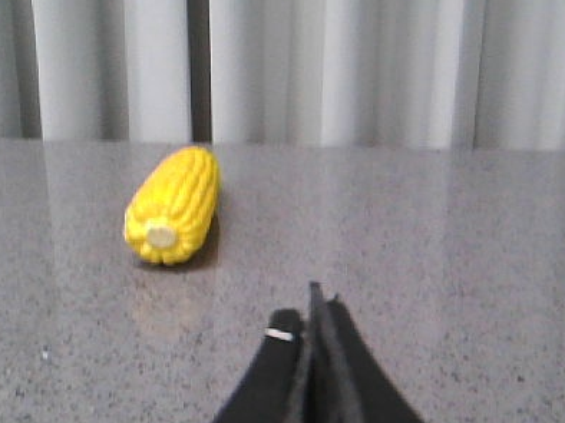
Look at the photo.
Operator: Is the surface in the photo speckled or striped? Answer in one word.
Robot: Speckled
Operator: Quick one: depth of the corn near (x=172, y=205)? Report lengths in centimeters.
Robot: 43.0
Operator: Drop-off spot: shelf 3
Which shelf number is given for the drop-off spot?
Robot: Shelf 3
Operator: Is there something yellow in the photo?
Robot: Yes, there is.
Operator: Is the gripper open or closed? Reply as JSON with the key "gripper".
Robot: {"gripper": "closed"}
